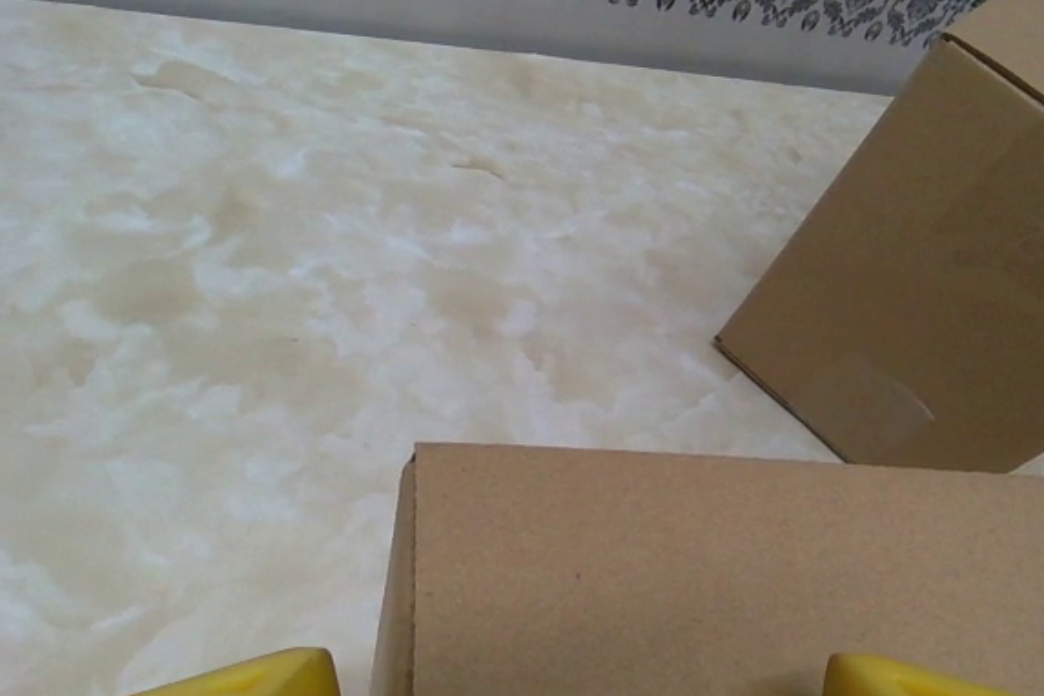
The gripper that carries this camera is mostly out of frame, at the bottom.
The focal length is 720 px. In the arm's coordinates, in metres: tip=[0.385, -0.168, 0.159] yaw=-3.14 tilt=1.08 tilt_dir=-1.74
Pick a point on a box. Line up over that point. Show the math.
Box: at (961, 310)
Where the gripper would land: (577, 688)
Error right in the picture ≈ 0.166 m
Error up in the picture ≈ 0.164 m
Picture right, in the arm's axes = (cos(yaw), sin(yaw)) = (cos(-3.14), sin(-3.14)) = (-1.000, -0.002)
Picture up, in the arm's axes = (-sin(yaw), cos(yaw)) = (0.002, -1.000)
Move = error right × picture right + error up × picture up = 0.166 × (-1.000, -0.002) + 0.164 × (0.002, -1.000) = (-0.166, -0.164) m
Target = tip + move = (0.385, -0.168) + (-0.166, -0.164) = (0.219, -0.332) m
Distance to move = √((-0.166)² + (-0.164)²) = 0.233 m
Lined up to begin with (within 0.02 m)? 0.233 ≥ 0.02, so no
